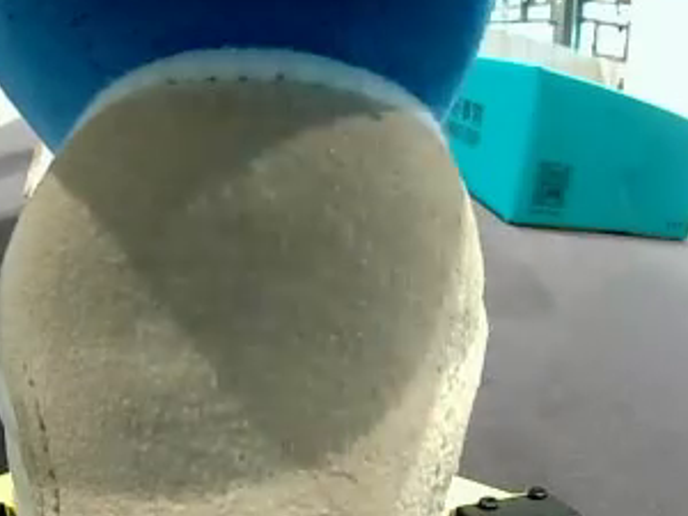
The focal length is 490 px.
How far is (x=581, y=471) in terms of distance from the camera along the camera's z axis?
0.16 m

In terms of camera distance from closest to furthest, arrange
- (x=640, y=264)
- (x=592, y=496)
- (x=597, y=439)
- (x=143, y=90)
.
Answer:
(x=143, y=90) < (x=592, y=496) < (x=597, y=439) < (x=640, y=264)

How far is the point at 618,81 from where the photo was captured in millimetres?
5222

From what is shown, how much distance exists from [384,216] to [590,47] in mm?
6902

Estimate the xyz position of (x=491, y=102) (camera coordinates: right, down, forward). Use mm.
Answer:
(147, -148, 433)

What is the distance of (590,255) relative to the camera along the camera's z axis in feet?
1.25

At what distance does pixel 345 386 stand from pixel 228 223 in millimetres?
23

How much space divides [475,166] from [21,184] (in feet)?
1.46

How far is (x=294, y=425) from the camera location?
53mm

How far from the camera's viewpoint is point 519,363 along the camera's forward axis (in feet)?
0.74

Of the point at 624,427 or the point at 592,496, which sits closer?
the point at 592,496

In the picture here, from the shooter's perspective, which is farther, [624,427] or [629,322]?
[629,322]

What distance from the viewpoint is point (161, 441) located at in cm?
5.0

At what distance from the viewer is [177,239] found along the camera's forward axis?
4.9 centimetres

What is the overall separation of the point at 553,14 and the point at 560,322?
684.0 centimetres

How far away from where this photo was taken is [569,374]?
0.726ft

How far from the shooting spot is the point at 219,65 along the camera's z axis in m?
0.05

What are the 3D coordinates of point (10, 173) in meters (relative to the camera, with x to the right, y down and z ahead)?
(-0.344, -0.097, 0.415)

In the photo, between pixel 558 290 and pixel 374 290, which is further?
pixel 558 290

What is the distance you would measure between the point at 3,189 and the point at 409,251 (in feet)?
1.48

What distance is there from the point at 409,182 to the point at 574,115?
40.0 cm

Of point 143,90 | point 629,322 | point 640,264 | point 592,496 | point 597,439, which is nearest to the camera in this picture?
point 143,90

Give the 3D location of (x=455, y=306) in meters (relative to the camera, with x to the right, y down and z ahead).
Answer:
(0.015, 0.006, 0.064)
